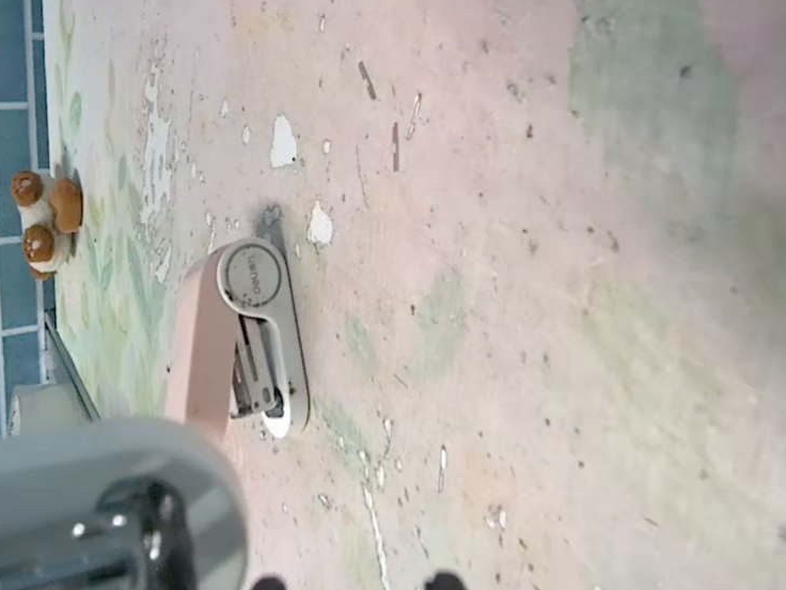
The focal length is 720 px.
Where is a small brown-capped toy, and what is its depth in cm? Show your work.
Pixel: (46, 193)
Endpoints: (42, 172), (61, 266)
Span in the image = √((61 − 42)² + (266 − 172)²) = 96 px
True span ≈ 7.3 cm
Depth = focal length × true span ÷ span in the image = 720 × 7.3 ÷ 96 = 54.8 cm
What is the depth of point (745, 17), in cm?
11.4
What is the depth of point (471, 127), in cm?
17.0
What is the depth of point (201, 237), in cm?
33.2
